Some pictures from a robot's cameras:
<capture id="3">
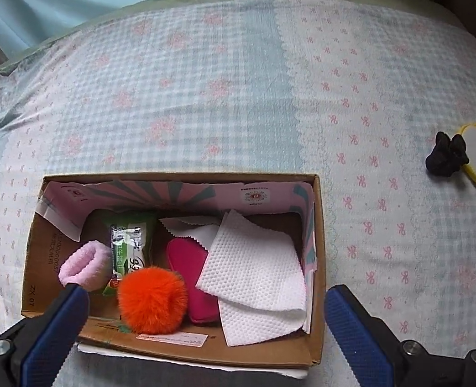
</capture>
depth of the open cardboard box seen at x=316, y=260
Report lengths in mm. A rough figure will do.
229 millimetres
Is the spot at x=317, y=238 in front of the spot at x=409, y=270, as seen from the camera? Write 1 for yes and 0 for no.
1
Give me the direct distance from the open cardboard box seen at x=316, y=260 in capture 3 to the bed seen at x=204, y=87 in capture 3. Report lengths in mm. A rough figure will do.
323 millimetres
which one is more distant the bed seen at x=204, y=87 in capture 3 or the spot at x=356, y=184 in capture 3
the bed seen at x=204, y=87 in capture 3
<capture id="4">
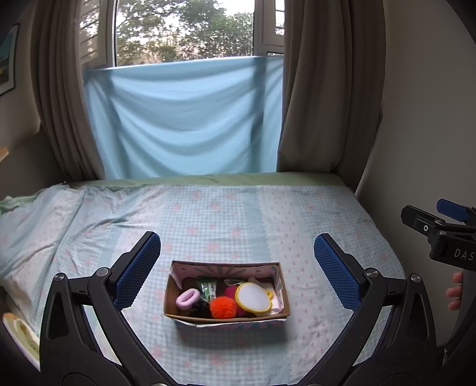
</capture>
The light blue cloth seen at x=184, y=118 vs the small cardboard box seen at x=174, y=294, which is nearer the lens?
the small cardboard box
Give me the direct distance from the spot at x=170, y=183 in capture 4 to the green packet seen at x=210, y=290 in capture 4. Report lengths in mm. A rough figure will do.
607 millimetres
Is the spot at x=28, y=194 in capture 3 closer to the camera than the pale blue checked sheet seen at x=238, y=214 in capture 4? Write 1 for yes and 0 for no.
1
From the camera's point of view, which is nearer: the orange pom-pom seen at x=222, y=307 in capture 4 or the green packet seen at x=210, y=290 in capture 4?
the orange pom-pom
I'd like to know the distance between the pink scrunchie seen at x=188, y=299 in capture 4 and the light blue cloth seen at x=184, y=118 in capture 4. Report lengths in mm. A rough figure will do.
927 millimetres
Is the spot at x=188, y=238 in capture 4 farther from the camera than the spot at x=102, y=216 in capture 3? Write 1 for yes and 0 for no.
1
